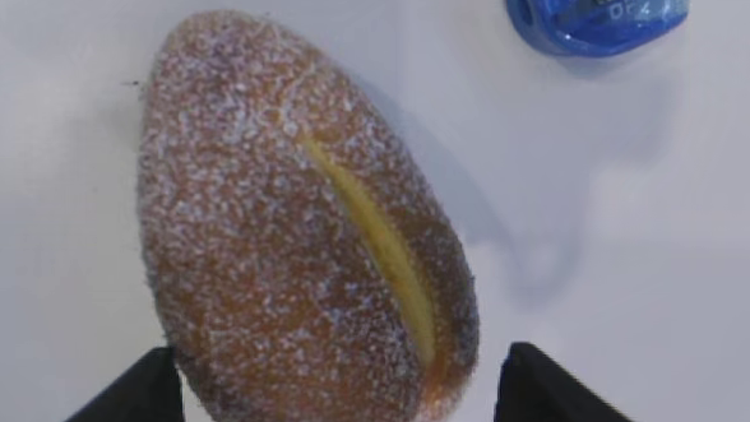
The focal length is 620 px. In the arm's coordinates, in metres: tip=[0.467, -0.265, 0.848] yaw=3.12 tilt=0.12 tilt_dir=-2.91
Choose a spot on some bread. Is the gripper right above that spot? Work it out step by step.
Bread: at (304, 249)
Going straight down, the gripper lands at: (338, 362)
Gap right in the picture ≈ -0.007 m
Gap up in the picture ≈ 0.025 m
Picture right, in the arm's axes = (cos(yaw), sin(yaw)) = (cos(3.12), sin(3.12)) = (-1.000, 0.022)
Picture up, in the arm's axes = (-sin(yaw), cos(yaw)) = (-0.022, -1.000)
Move = gap right · picture right + gap up · picture up = -0.007 · (-1.000, 0.022) + 0.025 · (-0.022, -1.000) = (0.006, -0.025) m
New position = tip + move = (0.467, -0.265) + (0.006, -0.025) = (0.473, -0.290) m
Distance to move = √(0.006² + (-0.025)²) = 0.026 m
Lined up (within 0.02 m)? 0.026 ≥ 0.02, so no
